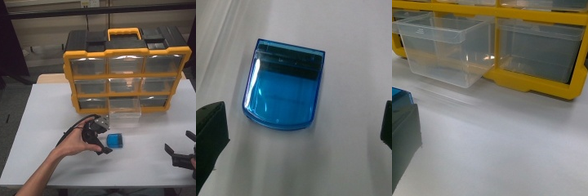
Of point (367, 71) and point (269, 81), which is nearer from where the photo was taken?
point (269, 81)

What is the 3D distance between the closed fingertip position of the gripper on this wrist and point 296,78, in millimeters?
26

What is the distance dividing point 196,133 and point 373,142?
128 mm

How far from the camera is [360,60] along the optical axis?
16.1cm

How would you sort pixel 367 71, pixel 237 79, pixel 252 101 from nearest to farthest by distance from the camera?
pixel 252 101 → pixel 237 79 → pixel 367 71

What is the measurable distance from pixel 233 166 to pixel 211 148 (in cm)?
5.6

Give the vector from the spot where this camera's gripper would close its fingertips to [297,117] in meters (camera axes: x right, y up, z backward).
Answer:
(-0.002, -0.006, -0.007)

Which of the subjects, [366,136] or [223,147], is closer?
[223,147]

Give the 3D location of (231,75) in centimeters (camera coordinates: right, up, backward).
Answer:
(-5.0, 1.8, -13.9)

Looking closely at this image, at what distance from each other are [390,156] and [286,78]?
0.332 ft

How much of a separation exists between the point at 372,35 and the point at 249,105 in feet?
0.435

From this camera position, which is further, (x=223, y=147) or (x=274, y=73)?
(x=274, y=73)

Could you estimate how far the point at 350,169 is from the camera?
5.26 inches

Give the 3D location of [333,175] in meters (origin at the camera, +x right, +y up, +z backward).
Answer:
(0.029, -0.057, -0.131)

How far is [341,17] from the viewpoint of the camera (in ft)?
0.563

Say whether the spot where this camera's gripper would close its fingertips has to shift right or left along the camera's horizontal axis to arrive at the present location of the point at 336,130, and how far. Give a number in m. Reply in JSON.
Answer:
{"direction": "right", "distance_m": 0.029}

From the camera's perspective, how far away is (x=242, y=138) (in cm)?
12.8

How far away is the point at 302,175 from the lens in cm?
12.7

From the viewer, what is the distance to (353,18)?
17.3cm

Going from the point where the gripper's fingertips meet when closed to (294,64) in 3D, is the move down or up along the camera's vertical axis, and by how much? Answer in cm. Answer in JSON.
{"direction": "up", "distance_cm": 3.1}

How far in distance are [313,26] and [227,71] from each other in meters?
0.088

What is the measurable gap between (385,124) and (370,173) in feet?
0.197

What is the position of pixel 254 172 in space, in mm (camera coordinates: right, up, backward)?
(-28, -52, -123)

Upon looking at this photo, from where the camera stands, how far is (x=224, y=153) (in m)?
0.123

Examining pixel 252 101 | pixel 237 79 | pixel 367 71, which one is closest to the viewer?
pixel 252 101

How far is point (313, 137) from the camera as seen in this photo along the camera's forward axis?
13.6 centimetres

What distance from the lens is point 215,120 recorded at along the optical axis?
77mm
